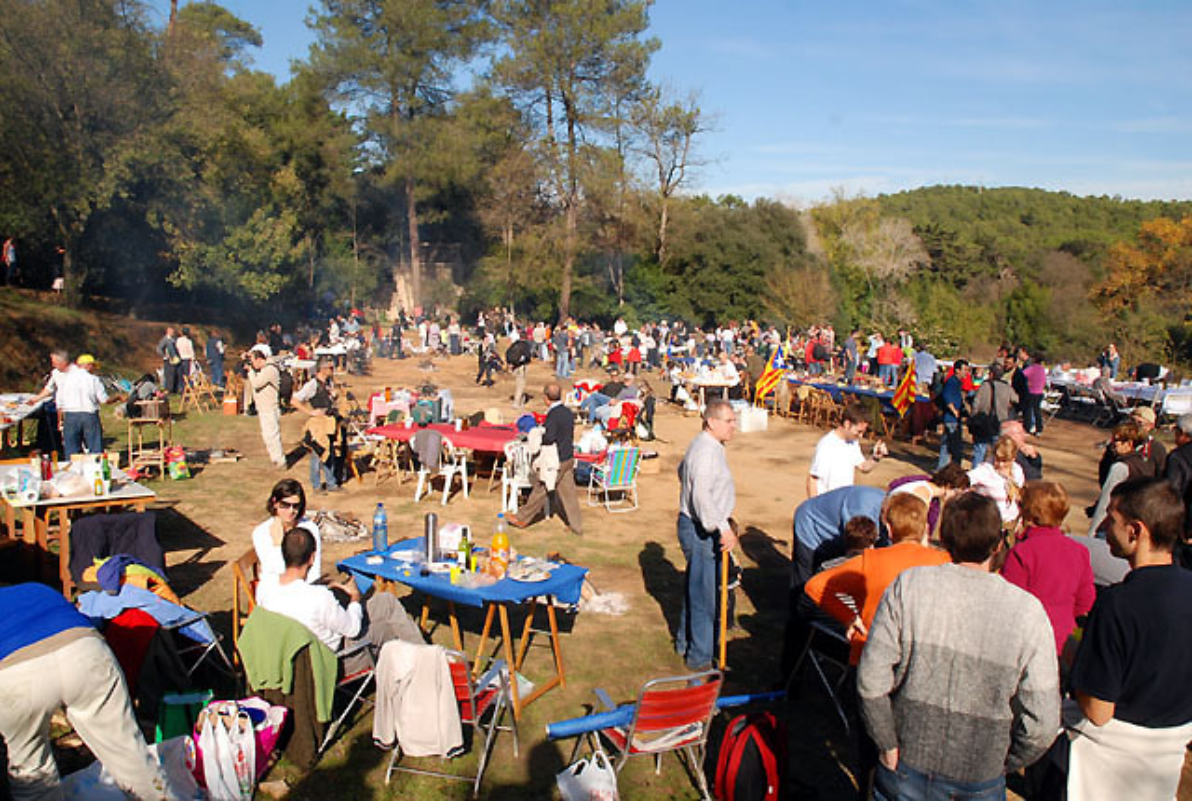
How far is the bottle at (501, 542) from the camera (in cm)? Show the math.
Opposite edges: (500, 514), (500, 578)
True size ~ 37.5 cm
Size in the image = 578 - 514 = 64 px
Focal length ~ 900 px
Distance from the camera = focal length * true size / size in the image = 900 * 37.5 / 64 = 527.3 cm
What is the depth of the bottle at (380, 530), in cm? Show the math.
Opposite edges: (380, 502), (380, 553)
True size ~ 32.3 cm
Size in the image = 553 - 502 = 51 px
Distance from the camera = focal length * true size / size in the image = 900 * 32.3 / 51 = 570.0 cm
